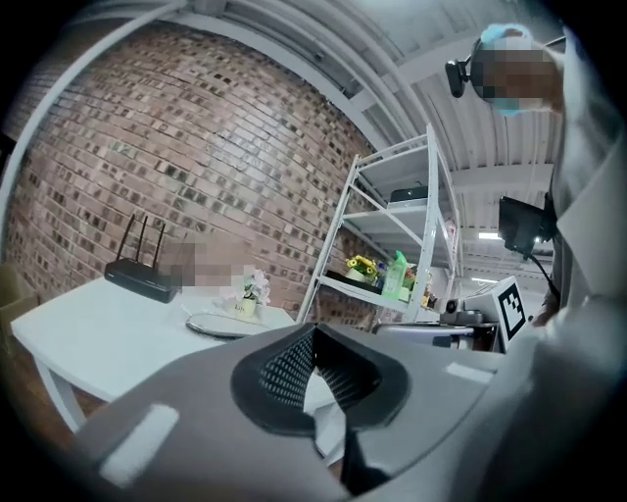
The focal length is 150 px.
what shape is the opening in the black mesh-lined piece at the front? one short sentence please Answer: it's a pointed, roughly v-shaped opening.
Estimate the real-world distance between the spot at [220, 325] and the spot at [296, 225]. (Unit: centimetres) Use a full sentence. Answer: From the spot at [220, 325] to the spot at [296, 225] it is 63.1 centimeters.
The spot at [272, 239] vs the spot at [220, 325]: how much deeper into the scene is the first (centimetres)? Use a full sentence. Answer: From the viewpoint, the spot at [272, 239] is farther than the spot at [220, 325] by approximately 38.2 centimeters.
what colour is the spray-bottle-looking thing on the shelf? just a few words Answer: bright green
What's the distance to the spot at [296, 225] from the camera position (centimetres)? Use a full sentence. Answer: From where the picture was taken, the spot at [296, 225] is about 86.2 centimeters away.
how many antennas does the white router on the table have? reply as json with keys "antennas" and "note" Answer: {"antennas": 3, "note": "the router is black, not white"}
